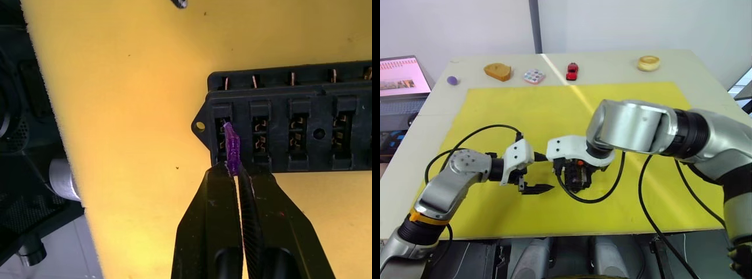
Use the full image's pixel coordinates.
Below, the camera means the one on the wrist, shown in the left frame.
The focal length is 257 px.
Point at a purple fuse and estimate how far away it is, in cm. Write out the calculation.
Position in the image: (231, 149)
Edge pixels: (230, 122), (236, 175)
Size in the image = √((236 − 230)² + (175 − 122)²) = 53 px
Physical size ≈ 2.1 cm
Distance from the camera = focal length × physical size / size in the image = 257 × 2.1 / 53 = 10.2 cm
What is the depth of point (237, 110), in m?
0.100
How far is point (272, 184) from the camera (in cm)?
7.8
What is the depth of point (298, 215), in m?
0.066
